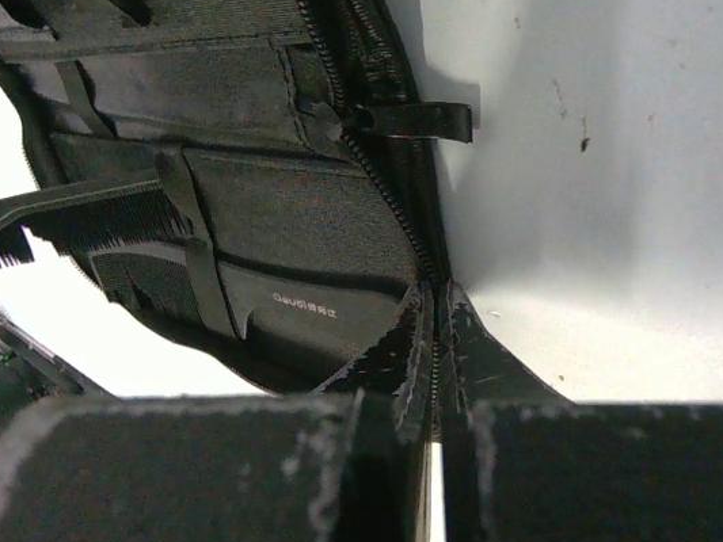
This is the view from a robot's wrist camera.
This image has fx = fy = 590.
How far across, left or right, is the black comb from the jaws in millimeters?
Left by 115 millimetres.
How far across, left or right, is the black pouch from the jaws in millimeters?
Left by 69 millimetres.
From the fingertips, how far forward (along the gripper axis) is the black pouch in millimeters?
About 57 millimetres.
